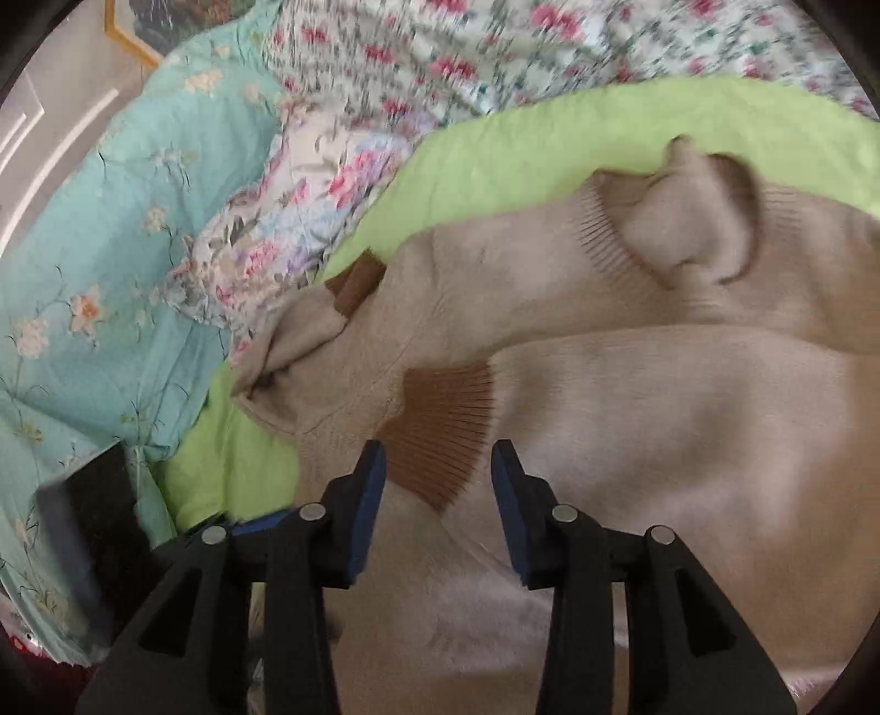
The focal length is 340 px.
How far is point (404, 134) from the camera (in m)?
0.399
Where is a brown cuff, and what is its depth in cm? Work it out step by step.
Location: (362, 276)
Endpoints: (334, 303), (377, 258)
Size in the image = sqrt((377 - 334)^2 + (303 - 258)^2) = 62 px
Physical size ≈ 6.1 cm
Distance from the camera = focal length * physical size / size in the image = 340 * 6.1 / 62 = 33.5 cm
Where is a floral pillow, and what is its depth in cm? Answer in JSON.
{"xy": [276, 232], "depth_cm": 40.1}
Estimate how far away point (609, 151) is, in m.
0.186
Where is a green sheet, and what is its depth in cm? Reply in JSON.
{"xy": [529, 155], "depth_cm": 23.9}
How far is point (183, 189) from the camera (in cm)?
35.0
